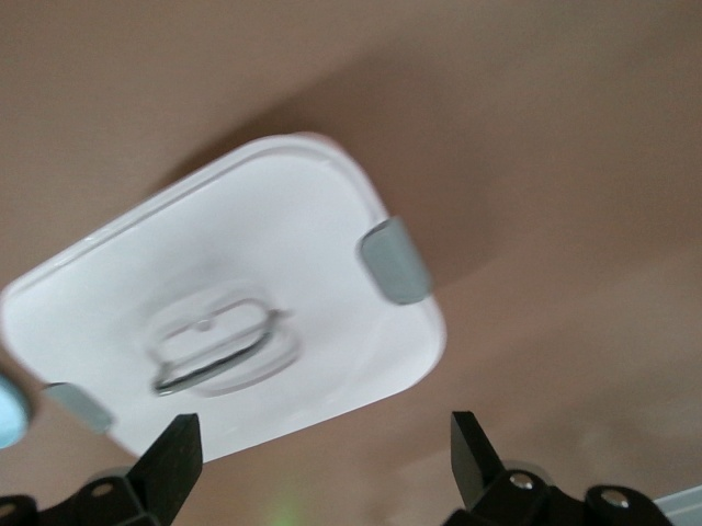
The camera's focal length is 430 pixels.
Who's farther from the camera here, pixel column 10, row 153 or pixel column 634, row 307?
pixel column 634, row 307
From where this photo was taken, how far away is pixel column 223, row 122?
400 mm
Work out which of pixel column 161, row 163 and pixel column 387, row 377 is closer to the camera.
pixel column 387, row 377
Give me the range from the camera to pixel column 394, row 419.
606 mm
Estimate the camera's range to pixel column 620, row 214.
443 mm
